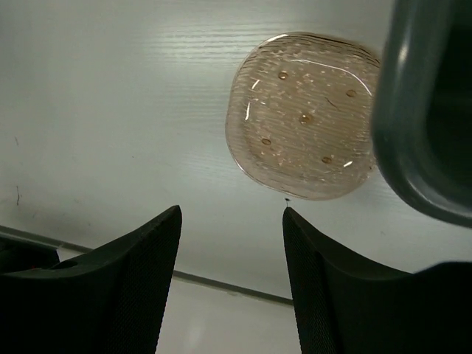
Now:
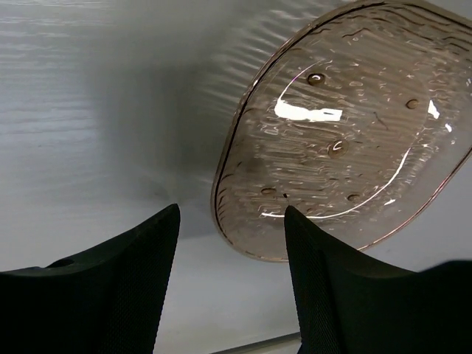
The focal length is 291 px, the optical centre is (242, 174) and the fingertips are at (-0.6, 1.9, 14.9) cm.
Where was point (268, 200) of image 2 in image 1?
[266, 149]
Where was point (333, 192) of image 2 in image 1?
[310, 154]
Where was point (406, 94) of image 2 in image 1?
[344, 87]
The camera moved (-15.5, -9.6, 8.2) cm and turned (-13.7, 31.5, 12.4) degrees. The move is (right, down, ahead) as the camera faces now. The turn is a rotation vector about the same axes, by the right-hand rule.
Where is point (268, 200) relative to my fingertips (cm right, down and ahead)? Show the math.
In image 1: (266, 149)
Lens distortion: small
With the camera's turn undone = (266, 149) rotated by (13.7, -31.5, -12.4) degrees = (76, 81)
Shift in x = 76 - 268 = -192 px
Pixels from centre = 76 - 242 = -166 px
Depth = (focal length × move right - pixels from centre × move ahead) / shift = (291 × (-15.5) - (-166) × 8.2) / (-192) = (-4510.5 - (-1361.2)) / (-192) = -3149.3 / (-192) = 16.4 cm
Right of the camera = (x - centre x) × depth / focal length = (268 - 242) × 16.4 / 291 = 1.5 cm
Down from the camera = (y - centre y) × depth / focal length = (200 - 174) × 16.4 / 291 = 1.5 cm
Offset = (right, down, depth) - fingertips = (1.5, 1.5, 16.4) - (-0.6, 1.9, 14.9) = (2.1, -0.4, 1.5) cm
If I closed now, would that point be between the fingertips? maybe
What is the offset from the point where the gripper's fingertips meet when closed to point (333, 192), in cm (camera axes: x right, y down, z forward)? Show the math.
In image 1: (310, 154)
Lens distortion: small
With the camera's turn undone = (310, 154) rotated by (13.7, -31.5, -12.4) degrees = (130, 81)
Shift in x = 130 - 333 = -203 px
Pixels from centre = 130 - 242 = -112 px
Depth = (focal length × move right - pixels from centre × move ahead) / shift = (291 × (-15.5) - (-112) × 8.2) / (-203) = (-4510.5 - (-918.4)) / (-203) = -3592.1 / (-203) = 17.7 cm
Right of the camera = (x - centre x) × depth / focal length = (333 - 242) × 17.7 / 291 = 5.5 cm
Down from the camera = (y - centre y) × depth / focal length = (192 - 174) × 17.7 / 291 = 1.1 cm
Offset = (right, down, depth) - fingertips = (5.5, 1.1, 17.7) - (-0.6, 1.9, 14.9) = (6.1, -0.8, 2.8) cm
If I closed now, would that point be between the fingertips? no
